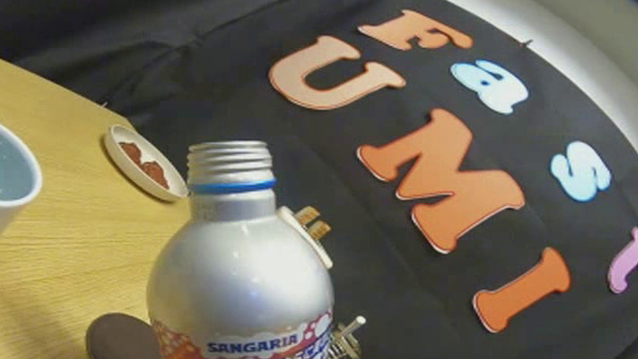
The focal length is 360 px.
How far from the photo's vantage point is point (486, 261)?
69.2cm

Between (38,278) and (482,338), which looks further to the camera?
(482,338)

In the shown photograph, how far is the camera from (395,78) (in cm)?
80.6

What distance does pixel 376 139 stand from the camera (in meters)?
0.778

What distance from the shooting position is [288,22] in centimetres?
84.3

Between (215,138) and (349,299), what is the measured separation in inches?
19.93

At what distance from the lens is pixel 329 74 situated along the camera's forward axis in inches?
32.29

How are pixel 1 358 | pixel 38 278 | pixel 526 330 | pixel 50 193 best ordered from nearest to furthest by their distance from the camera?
1. pixel 1 358
2. pixel 38 278
3. pixel 50 193
4. pixel 526 330

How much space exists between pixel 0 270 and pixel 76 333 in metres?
0.066

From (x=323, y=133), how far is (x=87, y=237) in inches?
23.62

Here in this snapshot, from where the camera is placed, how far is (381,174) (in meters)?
0.757

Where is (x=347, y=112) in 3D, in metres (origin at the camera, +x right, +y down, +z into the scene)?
(0.068, -0.172, 0.793)

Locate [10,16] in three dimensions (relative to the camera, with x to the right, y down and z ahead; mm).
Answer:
(-546, -420, 427)

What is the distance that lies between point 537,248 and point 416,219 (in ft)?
1.002

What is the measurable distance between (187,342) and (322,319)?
1.67 inches

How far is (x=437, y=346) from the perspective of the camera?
26.05 inches

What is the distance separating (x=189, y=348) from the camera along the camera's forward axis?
0.088 meters

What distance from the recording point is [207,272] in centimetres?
9.0

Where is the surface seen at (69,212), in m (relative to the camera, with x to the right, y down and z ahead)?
(-0.210, 0.023, 0.249)

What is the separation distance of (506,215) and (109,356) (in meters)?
0.771

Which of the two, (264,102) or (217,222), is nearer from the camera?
(217,222)

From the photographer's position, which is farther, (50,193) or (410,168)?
(410,168)

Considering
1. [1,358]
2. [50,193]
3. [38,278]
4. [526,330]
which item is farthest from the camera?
[526,330]
